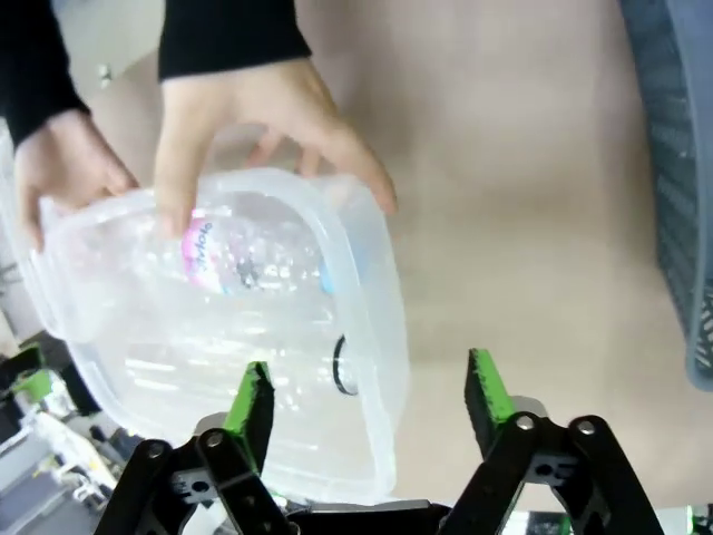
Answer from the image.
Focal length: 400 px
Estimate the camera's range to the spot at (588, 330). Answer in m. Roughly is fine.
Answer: Depth: 0.29 m.
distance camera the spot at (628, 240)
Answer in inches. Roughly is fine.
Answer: Roughly 10 in.
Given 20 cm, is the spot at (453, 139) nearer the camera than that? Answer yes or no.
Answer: No.
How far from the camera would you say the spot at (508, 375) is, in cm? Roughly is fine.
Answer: Estimated at 33 cm.
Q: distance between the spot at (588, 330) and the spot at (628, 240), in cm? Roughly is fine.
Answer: Around 8 cm, point to point.
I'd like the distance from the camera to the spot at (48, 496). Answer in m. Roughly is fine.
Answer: Maybe 3.52 m.
